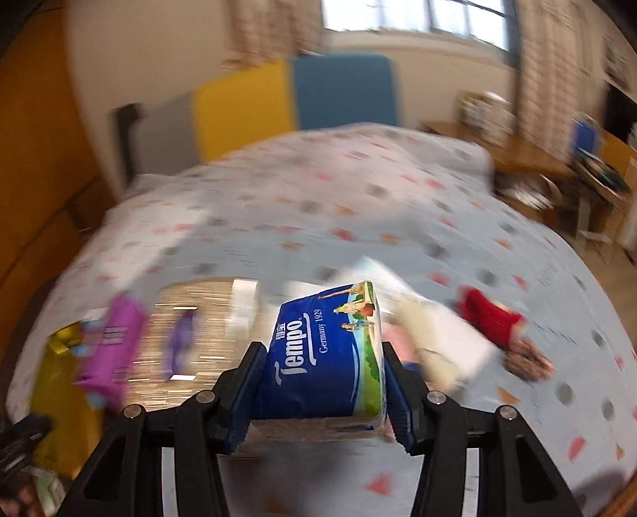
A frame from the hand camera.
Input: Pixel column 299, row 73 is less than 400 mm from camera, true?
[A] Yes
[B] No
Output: B
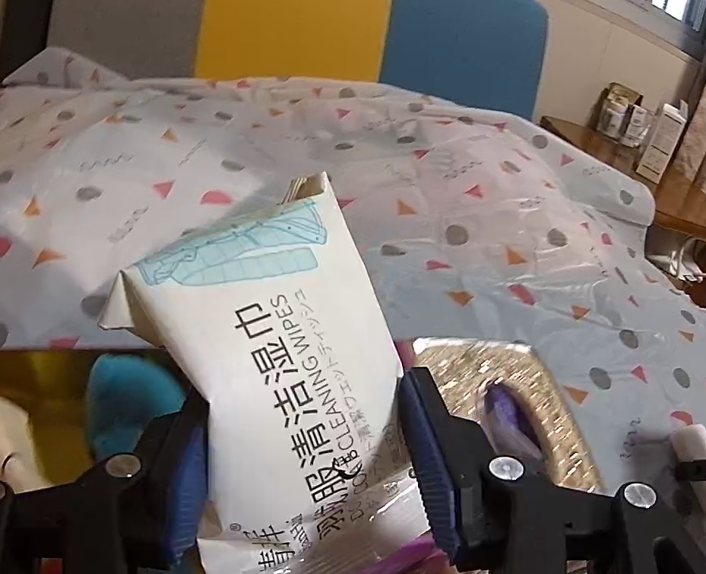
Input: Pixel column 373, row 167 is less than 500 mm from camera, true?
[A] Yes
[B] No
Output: B
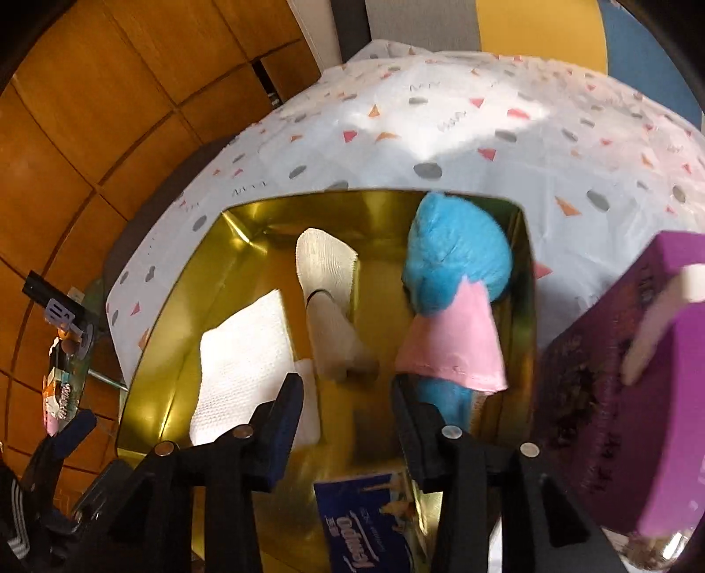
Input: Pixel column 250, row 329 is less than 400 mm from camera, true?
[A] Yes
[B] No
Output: A
